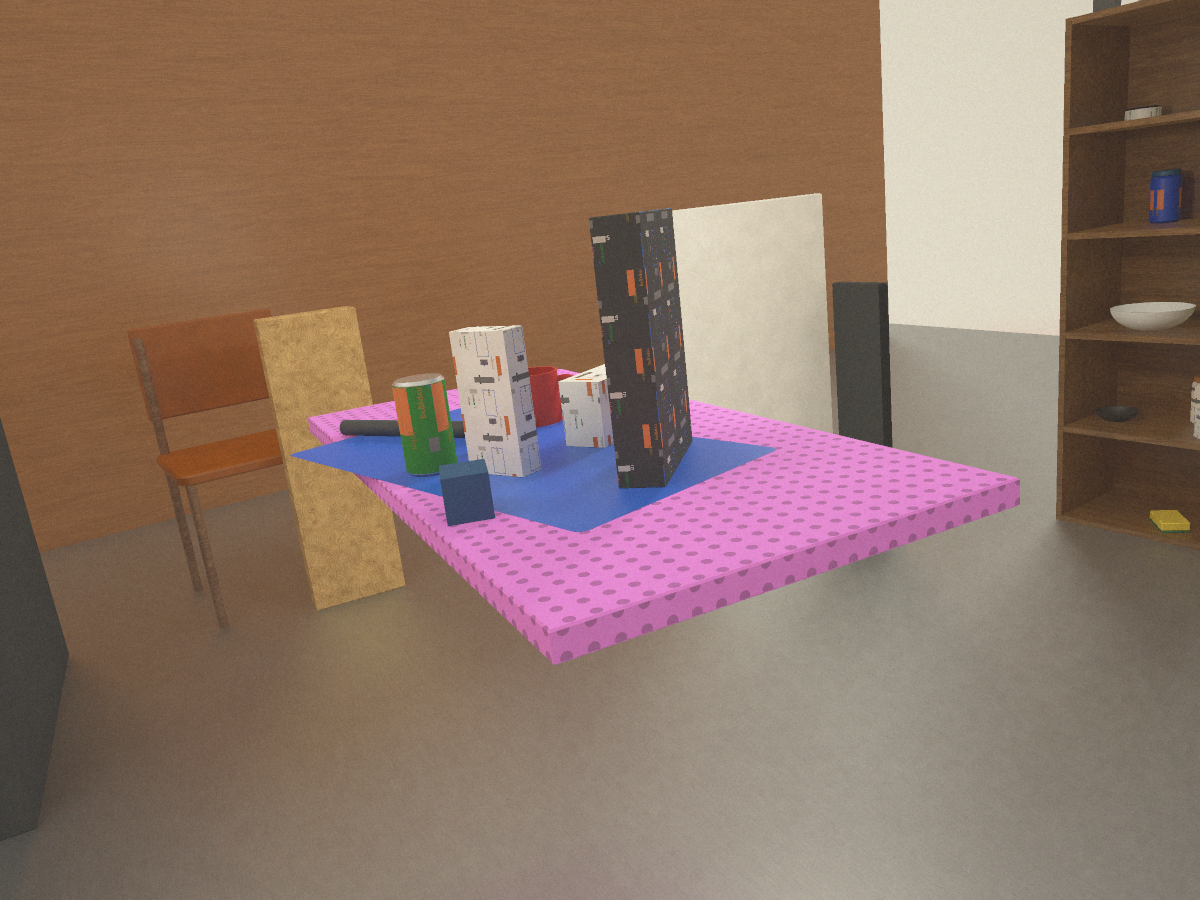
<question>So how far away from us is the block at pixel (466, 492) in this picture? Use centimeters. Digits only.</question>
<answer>92.5</answer>
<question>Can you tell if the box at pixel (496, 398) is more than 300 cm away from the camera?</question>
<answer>No.</answer>
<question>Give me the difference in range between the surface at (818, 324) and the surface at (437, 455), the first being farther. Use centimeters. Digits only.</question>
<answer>161.2</answer>
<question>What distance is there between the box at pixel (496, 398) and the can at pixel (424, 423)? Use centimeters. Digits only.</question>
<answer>10.8</answer>
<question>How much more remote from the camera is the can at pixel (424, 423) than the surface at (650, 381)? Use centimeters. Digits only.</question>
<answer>16.2</answer>
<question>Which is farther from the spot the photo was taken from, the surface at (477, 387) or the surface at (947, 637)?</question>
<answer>surface at (947, 637)</answer>
